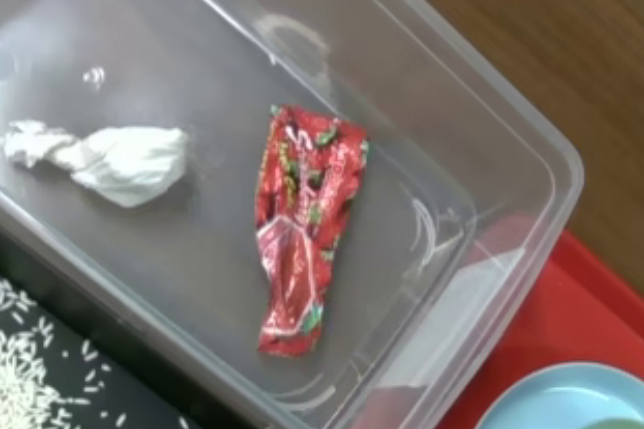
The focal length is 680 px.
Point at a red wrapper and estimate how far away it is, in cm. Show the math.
Pixel: (313, 158)
Endpoints: (255, 224), (338, 242)
Apparent span = √((338 − 255)² + (242 − 224)²) = 85 px
Real span ≈ 4.3 cm
Distance from the camera = focal length × real span ÷ apparent span = 680 × 4.3 ÷ 85 = 34.4 cm
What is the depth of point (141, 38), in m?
0.352
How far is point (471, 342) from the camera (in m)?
0.279
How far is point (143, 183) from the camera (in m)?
0.309
